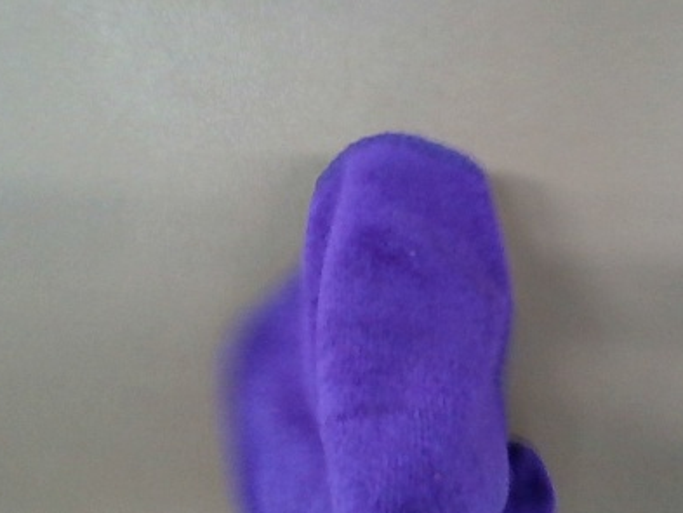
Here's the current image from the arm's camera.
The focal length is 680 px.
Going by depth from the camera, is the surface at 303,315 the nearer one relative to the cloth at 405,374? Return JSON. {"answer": false}
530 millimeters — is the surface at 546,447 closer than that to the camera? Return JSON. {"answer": true}
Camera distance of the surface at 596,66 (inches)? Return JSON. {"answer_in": 8.9}
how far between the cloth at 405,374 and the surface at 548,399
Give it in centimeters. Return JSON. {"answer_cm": 12.2}
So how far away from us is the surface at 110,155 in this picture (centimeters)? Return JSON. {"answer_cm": 26.7}
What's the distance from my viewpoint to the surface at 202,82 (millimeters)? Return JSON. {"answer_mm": 256}
